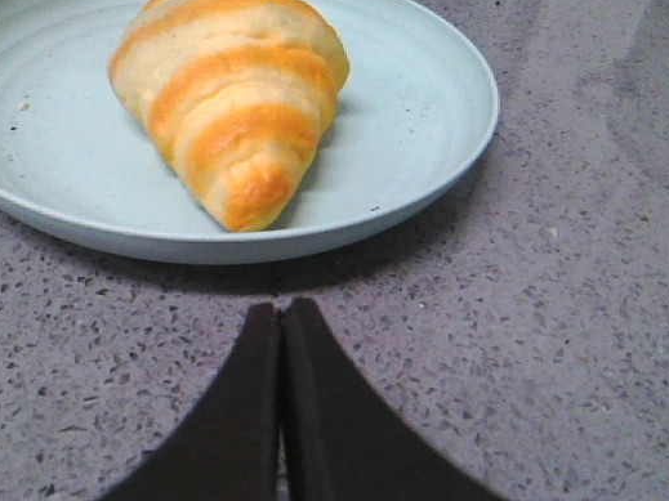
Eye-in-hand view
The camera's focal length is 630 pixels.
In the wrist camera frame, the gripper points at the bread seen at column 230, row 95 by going up.
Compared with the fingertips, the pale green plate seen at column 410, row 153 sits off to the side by 4.7 centimeters right.
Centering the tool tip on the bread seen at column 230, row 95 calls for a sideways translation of 1.6 centimeters left.
